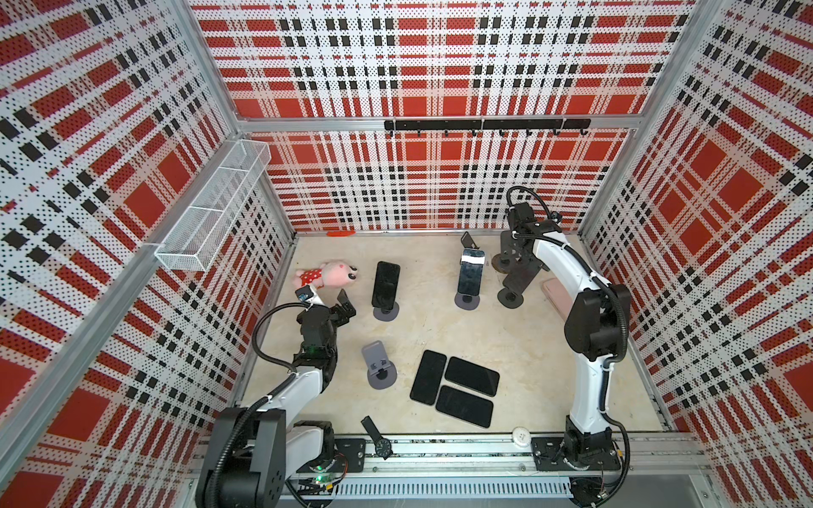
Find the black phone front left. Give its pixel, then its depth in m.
(430, 368), 0.883 m
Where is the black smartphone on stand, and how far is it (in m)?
(475, 409), 0.819 m
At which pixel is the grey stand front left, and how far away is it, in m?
(382, 374), 0.874 m
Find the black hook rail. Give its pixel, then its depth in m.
(500, 125), 0.887 m
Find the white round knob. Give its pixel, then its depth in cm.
(521, 437), 76.6 cm
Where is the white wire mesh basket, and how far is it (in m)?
(192, 243), 0.693 m
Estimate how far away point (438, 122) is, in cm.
90.0
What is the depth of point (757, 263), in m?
0.624
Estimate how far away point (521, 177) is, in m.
1.101
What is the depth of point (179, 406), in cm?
71.1
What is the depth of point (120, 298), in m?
0.547
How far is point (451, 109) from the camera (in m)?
0.902
